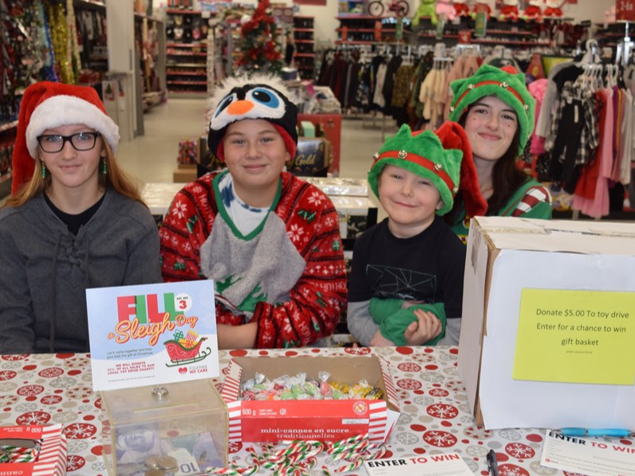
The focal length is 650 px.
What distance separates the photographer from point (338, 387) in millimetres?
1233

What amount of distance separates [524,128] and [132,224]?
52.8 inches

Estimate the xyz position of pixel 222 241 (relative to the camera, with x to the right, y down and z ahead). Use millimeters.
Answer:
(-288, 12, 1973)

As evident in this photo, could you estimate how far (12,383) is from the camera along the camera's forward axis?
4.27 feet

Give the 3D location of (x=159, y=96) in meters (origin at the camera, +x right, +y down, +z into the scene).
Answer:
(-3.73, -3.33, 15.30)

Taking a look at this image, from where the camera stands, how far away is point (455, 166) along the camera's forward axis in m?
1.76

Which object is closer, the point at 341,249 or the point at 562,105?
the point at 341,249

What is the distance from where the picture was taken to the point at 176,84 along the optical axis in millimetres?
17945

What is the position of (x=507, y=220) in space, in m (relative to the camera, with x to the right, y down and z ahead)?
(0.37, -0.03, 1.26)

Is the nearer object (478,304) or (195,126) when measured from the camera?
(478,304)

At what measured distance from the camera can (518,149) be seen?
2240mm

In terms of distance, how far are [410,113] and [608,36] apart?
396 cm

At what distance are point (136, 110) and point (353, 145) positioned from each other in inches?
142

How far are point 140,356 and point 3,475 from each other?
9.8 inches

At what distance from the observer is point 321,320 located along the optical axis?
6.41 ft

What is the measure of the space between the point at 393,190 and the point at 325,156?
5.93 ft

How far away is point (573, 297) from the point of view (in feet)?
3.52

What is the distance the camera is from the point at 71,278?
5.89 ft

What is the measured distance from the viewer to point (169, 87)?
710 inches

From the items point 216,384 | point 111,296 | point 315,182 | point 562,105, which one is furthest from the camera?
point 562,105

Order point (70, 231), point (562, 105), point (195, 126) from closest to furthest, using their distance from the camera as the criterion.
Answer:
point (70, 231) < point (562, 105) < point (195, 126)

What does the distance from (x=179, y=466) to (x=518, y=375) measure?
58cm

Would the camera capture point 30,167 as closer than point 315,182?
Yes
